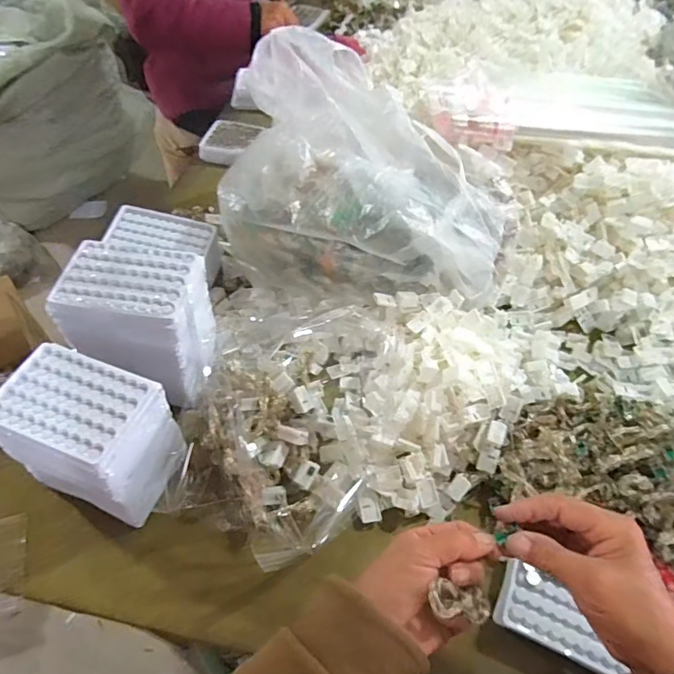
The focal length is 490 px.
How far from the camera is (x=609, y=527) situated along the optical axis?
0.325m

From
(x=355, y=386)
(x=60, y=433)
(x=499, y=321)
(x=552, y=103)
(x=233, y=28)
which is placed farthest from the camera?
(x=233, y=28)

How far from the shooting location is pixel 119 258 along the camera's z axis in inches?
19.31

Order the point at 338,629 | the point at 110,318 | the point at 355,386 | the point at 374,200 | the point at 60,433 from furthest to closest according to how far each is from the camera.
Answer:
1. the point at 355,386
2. the point at 374,200
3. the point at 110,318
4. the point at 60,433
5. the point at 338,629

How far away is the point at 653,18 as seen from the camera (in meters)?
1.154

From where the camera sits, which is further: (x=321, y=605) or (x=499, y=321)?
(x=499, y=321)

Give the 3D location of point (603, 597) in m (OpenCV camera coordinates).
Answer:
(0.166, 0.163, 0.303)

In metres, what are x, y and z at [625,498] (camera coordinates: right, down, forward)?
(0.281, 0.159, 0.478)

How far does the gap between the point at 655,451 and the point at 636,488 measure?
0.138 ft

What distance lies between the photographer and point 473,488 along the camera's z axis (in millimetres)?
508

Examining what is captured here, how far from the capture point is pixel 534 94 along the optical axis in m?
0.846

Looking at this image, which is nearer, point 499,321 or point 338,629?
point 338,629

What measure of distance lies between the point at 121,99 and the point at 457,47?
1.385m

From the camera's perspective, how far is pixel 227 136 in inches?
34.23

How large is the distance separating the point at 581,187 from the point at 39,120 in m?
1.691

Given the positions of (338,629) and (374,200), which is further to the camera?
(374,200)

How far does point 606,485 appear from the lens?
48.6 centimetres

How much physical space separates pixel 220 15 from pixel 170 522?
1033mm

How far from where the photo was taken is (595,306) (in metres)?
0.670

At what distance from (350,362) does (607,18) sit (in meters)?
0.833

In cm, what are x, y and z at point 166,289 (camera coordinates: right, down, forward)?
(-16.3, -4.4, 46.7)

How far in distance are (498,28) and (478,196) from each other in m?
0.564

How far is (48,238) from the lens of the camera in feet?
5.841
